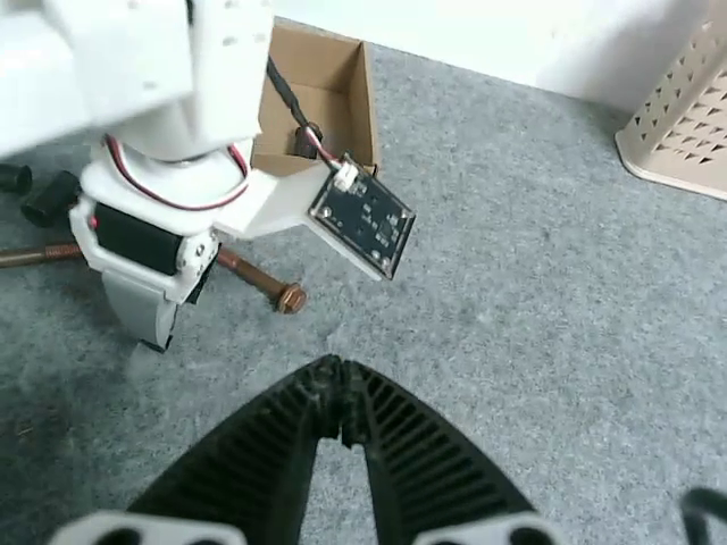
> Is pixel <6, 495> located more distant from the camera compared to the beige perforated basket at <683, 108>? (Y/N)
N
> Please determine how far apart the beige perforated basket at <683, 108> and pixel <449, 463> are. I need it in cm. Roughly is fine. Digits only.
49
> I want to know how far pixel <449, 463> is from the camera. I need it in cm. Roughly is fine. Digits only.
9
> Looking at this photo, is pixel <211, 421> or pixel <594, 234> farther from where the picture was taken?
pixel <594, 234>
> Camera-to-pixel <643, 215> range, in cm? Roughly is fine. Digits only.
48
> Is pixel <680, 103> more remote from the camera than pixel <445, 47>? (Y/N)
N
